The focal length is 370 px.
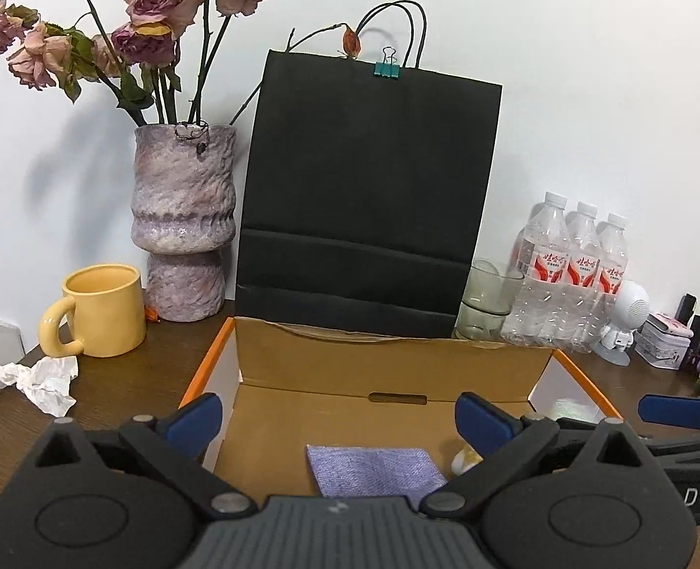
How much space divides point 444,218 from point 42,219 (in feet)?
2.19

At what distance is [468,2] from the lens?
379 mm

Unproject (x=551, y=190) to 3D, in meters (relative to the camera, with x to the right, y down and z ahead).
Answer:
(0.299, -0.143, 0.474)

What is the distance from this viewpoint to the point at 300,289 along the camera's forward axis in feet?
1.33

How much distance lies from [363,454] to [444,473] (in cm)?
7.1

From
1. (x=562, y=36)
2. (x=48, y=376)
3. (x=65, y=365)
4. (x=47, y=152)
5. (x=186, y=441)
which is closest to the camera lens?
(x=186, y=441)

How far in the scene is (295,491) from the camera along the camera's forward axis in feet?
0.75

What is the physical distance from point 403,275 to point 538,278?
213mm

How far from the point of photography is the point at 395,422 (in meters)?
0.32

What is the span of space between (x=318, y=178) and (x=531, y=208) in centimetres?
32.0

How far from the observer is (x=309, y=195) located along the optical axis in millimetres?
375

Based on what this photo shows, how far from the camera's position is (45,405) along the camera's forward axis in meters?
0.23

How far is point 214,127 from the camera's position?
35.6 centimetres

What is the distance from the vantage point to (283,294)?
40.6 cm

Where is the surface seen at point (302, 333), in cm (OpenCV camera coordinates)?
(-4.1, 4.3, 31.6)

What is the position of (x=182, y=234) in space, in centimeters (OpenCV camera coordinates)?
(-18.4, -5.7, 37.5)

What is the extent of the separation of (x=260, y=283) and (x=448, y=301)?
0.21 meters

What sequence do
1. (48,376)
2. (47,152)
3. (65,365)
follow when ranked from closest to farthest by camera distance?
(48,376)
(65,365)
(47,152)

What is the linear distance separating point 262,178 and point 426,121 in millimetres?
180

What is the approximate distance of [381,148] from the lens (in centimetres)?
36.0

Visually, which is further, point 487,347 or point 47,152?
point 47,152

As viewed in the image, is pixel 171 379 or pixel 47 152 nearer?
pixel 171 379

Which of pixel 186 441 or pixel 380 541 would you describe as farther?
pixel 186 441
